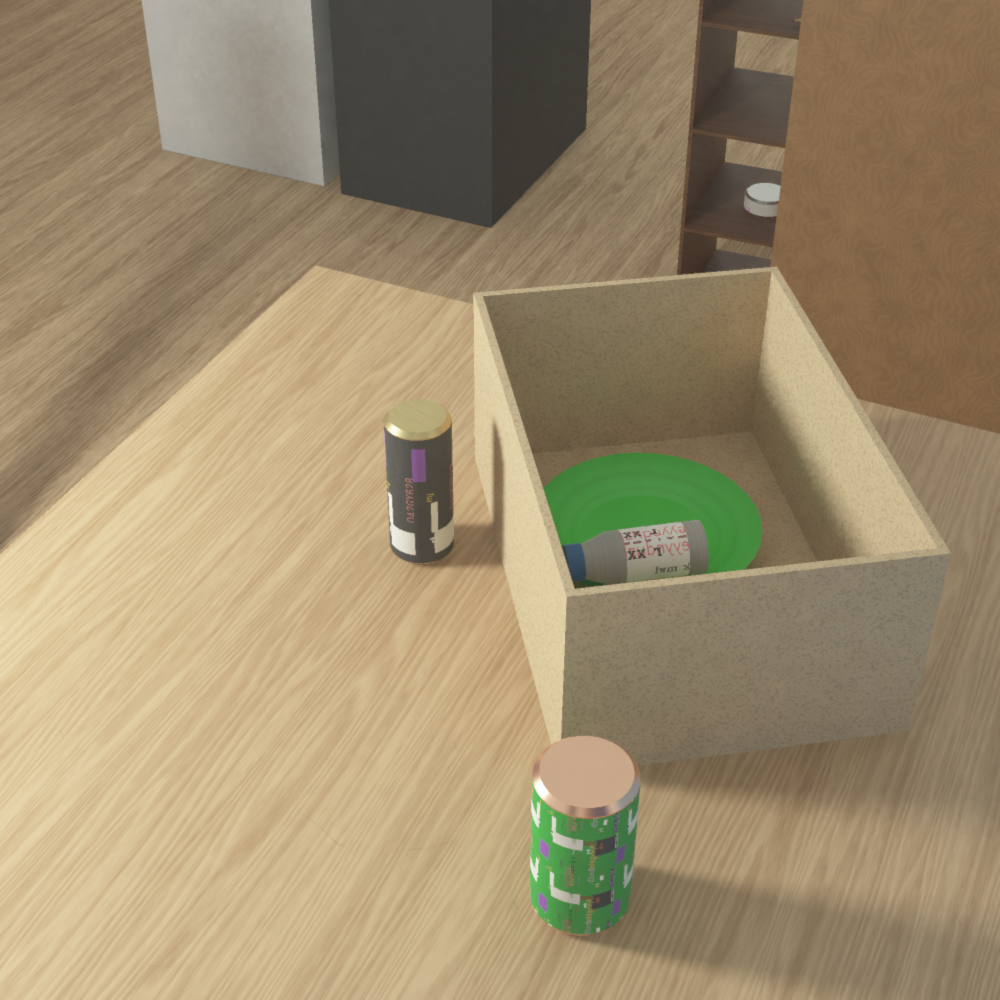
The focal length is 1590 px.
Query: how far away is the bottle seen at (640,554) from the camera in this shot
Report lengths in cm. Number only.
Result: 123
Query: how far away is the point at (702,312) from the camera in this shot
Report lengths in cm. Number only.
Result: 136
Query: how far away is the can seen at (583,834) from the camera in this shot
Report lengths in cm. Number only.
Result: 95
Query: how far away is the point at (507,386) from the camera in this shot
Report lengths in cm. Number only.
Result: 121
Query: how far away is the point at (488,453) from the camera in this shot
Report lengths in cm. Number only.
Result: 133
